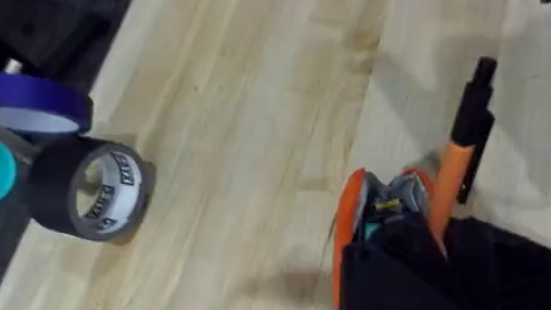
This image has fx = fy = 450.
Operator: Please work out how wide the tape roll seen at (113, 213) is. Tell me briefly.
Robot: The physical width of the tape roll seen at (113, 213) comes out to 10.6 centimetres.
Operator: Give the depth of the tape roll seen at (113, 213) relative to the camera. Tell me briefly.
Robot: The range from the camera to the tape roll seen at (113, 213) is 44.5 centimetres.
